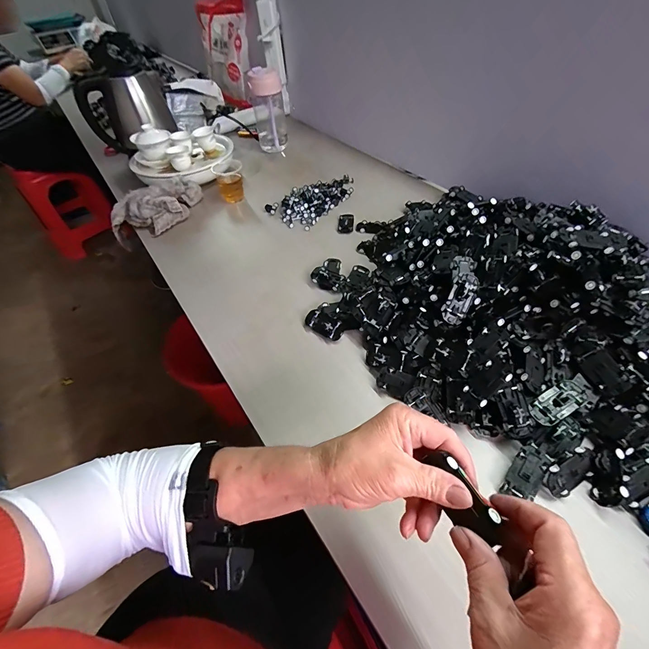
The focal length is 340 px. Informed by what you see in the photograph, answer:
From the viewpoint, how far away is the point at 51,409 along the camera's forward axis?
46.78 inches

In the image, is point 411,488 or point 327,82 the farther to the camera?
point 327,82

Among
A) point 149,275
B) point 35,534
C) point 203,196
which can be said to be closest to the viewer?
point 35,534

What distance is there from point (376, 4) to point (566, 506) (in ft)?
4.29

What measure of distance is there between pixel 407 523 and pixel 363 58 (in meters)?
1.33

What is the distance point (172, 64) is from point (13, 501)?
193.4 centimetres

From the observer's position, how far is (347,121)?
1.23 metres

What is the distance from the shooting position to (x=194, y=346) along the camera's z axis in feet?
2.94

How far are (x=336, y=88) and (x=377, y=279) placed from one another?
97.0 cm

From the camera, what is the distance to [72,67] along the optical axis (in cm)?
135.6

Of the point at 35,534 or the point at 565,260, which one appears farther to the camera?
the point at 565,260

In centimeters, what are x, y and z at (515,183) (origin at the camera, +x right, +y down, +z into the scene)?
(68.2, -50.4, 121.3)

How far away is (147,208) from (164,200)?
0.04m

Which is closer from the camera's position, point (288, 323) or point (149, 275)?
point (288, 323)

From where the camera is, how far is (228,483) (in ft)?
0.91

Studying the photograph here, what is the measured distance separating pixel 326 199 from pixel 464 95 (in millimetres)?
806

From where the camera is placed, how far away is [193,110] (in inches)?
42.44

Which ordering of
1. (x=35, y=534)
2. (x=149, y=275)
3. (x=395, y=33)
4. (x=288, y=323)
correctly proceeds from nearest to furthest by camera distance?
1. (x=35, y=534)
2. (x=288, y=323)
3. (x=395, y=33)
4. (x=149, y=275)

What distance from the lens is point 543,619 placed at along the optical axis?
17.2 cm

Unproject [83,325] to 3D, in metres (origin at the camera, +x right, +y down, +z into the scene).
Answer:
(-1.019, 0.005, 1.432)

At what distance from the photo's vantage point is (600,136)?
3.415ft

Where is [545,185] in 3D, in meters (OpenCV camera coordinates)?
(0.766, -0.482, 1.176)

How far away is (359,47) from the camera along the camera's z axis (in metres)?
1.08
